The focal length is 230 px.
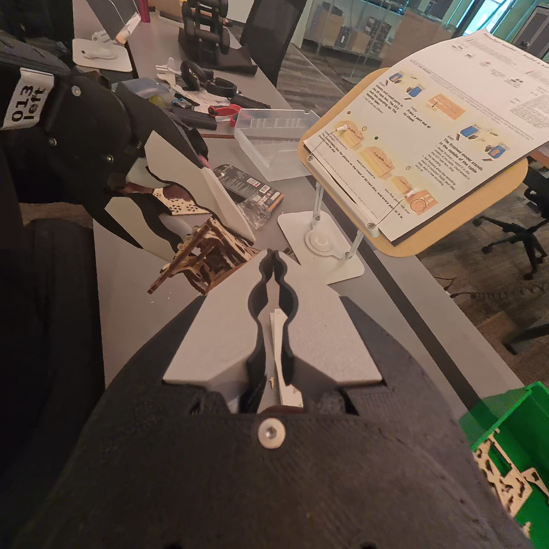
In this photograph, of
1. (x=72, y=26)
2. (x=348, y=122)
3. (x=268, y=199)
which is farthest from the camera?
(x=72, y=26)

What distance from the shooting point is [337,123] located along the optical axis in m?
0.47

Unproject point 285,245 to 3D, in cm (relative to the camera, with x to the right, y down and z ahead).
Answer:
(2.7, -7.1, 55.8)

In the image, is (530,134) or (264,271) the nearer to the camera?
(264,271)

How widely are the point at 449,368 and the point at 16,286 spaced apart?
778 millimetres

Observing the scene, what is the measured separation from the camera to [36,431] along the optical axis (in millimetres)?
281

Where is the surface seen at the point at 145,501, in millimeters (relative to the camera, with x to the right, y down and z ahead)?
(-23, 40, 40)

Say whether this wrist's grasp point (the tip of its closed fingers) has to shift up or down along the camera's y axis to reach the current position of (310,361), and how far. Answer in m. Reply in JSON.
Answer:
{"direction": "down", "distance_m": 0.041}

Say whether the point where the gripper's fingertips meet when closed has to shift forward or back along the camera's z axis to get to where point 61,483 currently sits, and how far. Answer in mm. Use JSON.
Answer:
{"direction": "back", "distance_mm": 107}

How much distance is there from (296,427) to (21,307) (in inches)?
17.36

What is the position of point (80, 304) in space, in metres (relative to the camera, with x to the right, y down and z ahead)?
(-0.313, 0.048, 0.371)

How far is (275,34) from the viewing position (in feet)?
4.26

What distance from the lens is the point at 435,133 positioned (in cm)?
38.5

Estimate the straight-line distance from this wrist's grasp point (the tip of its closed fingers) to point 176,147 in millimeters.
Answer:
101

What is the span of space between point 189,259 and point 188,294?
0.28 metres

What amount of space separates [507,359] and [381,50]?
5672mm

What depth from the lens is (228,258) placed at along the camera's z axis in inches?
6.58

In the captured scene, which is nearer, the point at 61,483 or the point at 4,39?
the point at 61,483

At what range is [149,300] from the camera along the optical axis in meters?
0.40

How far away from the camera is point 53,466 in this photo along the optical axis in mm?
276

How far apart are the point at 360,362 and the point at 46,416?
1.351 feet

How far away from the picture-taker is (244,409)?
0.35m

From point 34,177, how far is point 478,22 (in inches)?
254.48

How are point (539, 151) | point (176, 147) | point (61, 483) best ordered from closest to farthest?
point (61, 483) → point (176, 147) → point (539, 151)

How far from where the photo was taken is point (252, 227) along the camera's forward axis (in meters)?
0.56

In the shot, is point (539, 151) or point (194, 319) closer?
point (194, 319)

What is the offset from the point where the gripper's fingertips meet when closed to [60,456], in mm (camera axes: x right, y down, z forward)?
(-261, 236, 128)
